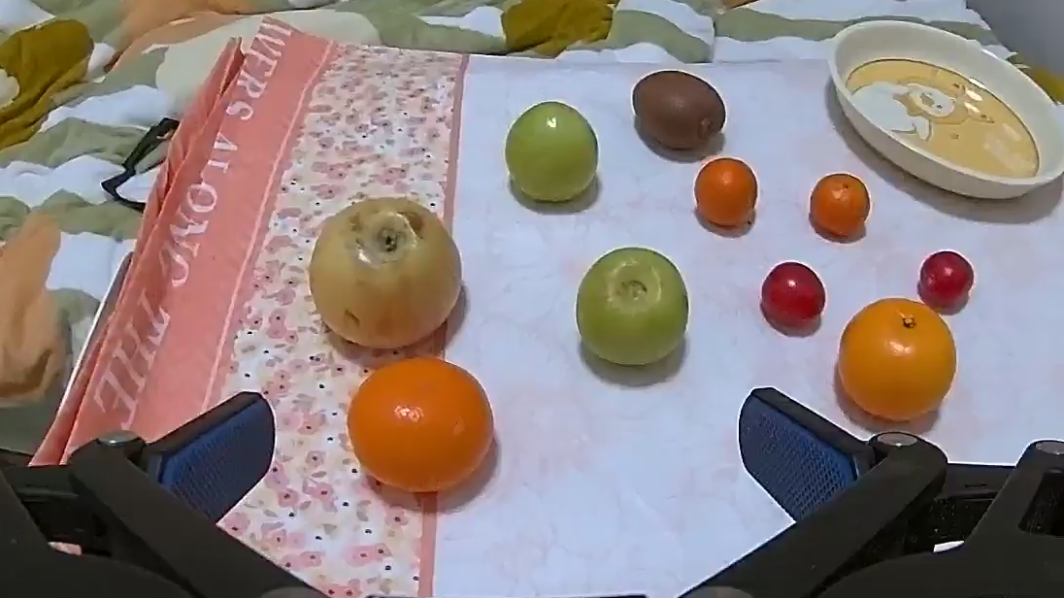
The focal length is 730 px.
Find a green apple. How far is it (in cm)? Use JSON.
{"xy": [632, 299], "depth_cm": 31.1}
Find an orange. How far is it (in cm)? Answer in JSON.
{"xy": [421, 426], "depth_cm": 27.2}
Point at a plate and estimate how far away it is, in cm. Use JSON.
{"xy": [955, 115], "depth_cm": 47.0}
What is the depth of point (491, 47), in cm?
88.2
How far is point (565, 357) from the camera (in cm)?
34.1
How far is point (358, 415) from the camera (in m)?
0.279
